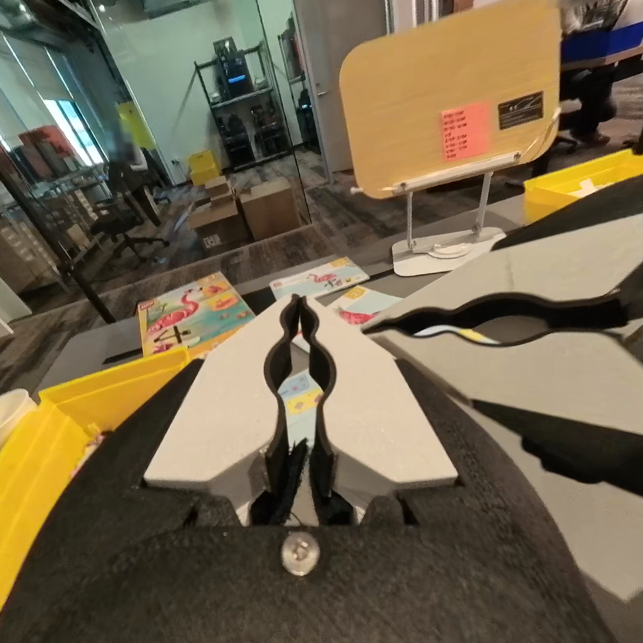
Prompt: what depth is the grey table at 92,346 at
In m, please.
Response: Depth: 0.700 m.

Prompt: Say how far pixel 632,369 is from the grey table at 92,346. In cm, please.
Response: It comes to 85.4 cm.

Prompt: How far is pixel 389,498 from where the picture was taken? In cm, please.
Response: Looks like 6.1 cm.

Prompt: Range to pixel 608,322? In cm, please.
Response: Maybe 10.7 cm.

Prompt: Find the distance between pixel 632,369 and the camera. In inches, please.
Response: 3.4 in.

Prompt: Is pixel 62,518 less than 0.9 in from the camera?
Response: no

